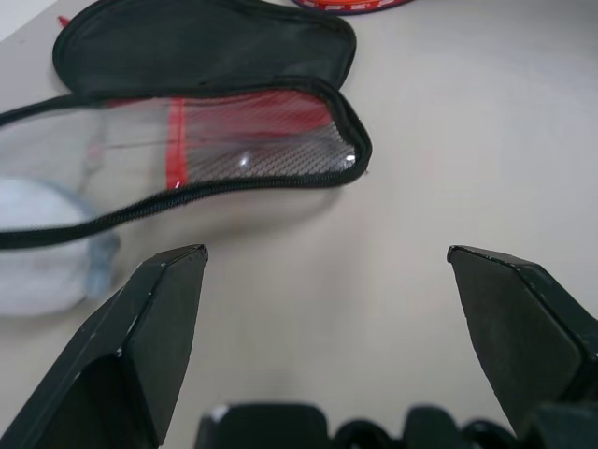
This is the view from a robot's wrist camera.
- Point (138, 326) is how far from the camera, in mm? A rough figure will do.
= 61
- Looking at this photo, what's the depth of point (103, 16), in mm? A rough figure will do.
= 343
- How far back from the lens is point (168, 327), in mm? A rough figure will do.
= 72
